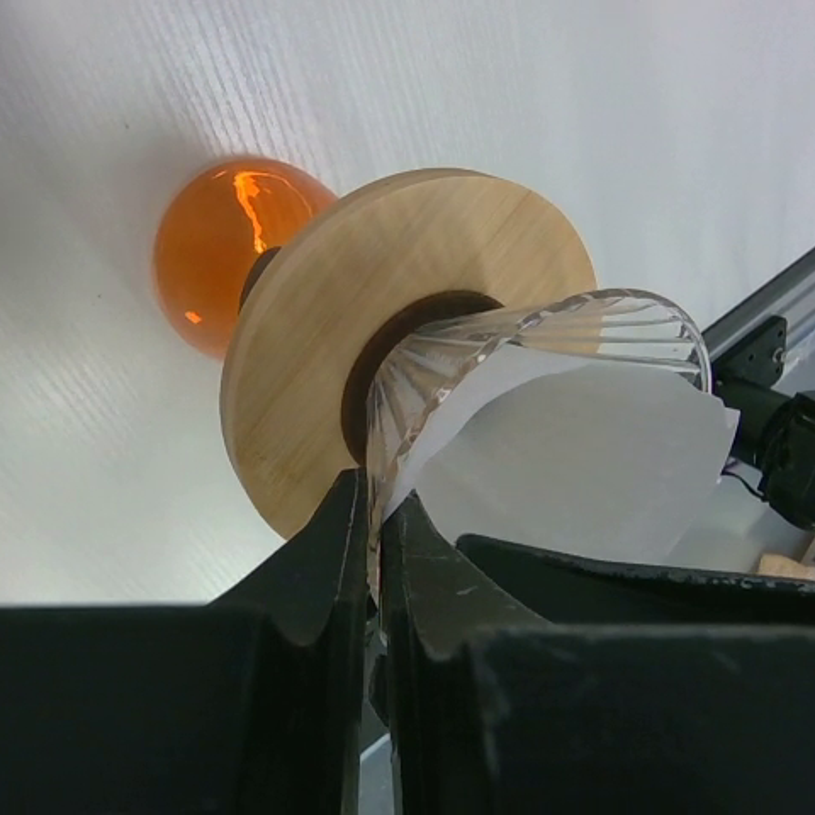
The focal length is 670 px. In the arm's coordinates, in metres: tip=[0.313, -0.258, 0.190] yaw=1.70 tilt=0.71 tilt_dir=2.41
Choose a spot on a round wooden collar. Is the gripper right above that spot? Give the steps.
Round wooden collar: pixel (423, 233)
Going straight down, the gripper lands at: (323, 451)
Offset right in the image: about 0.025 m
Offset up in the image: about 0.053 m
Image right, in the arm's axes = (cos(yaw), sin(yaw)) = (cos(1.70), sin(1.70)) = (-0.129, 0.992)
Image up, in the arm's axes = (-sin(yaw), cos(yaw)) = (-0.992, -0.129)
Move = offset right * image right + offset up * image up = 0.025 * (-0.129, 0.992) + 0.053 * (-0.992, -0.129) = (-0.056, 0.018) m
Target = tip + move = (0.313, -0.258) + (-0.056, 0.018) = (0.257, -0.240) m
Distance to move = sqrt((-0.056)^2 + 0.018^2) = 0.059 m
Lined up (within 0.02 m)? 0.059 >= 0.02, so no
